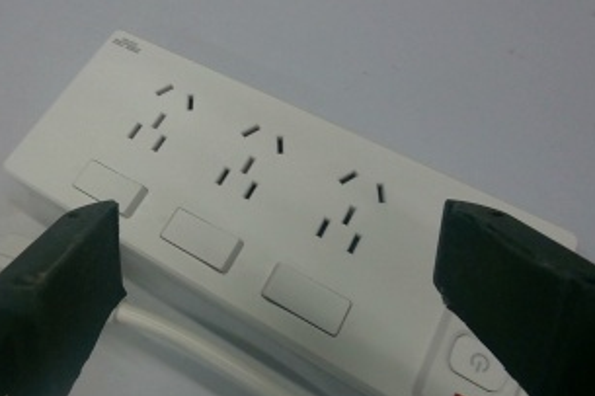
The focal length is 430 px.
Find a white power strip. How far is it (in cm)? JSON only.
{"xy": [281, 217], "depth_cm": 16.1}
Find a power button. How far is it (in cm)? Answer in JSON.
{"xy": [473, 361], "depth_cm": 13.6}
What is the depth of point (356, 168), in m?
0.17
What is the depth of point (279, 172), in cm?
16.8
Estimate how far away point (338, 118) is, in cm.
20.4
